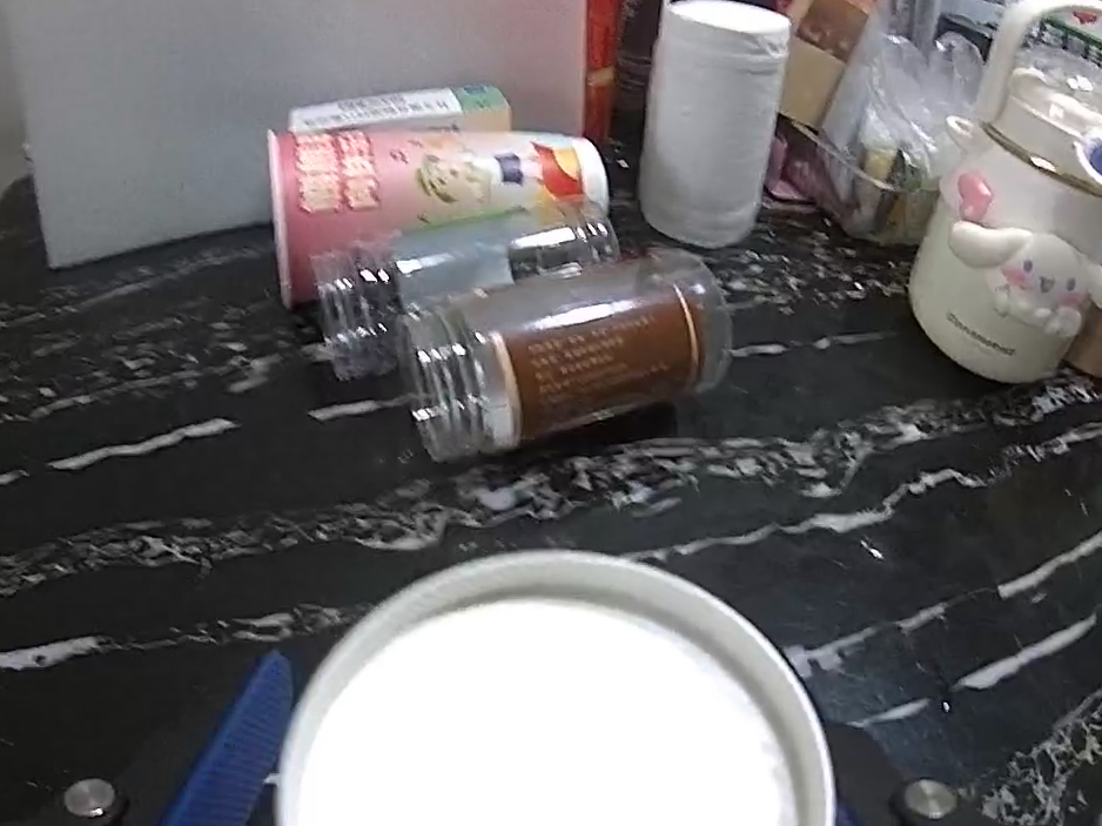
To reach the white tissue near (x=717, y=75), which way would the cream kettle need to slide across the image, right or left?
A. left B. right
A
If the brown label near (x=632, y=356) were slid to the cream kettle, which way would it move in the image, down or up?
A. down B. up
B
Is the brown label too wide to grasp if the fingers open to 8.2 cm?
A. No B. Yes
A
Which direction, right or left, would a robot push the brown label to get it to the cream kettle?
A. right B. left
A
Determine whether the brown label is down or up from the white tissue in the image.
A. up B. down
B
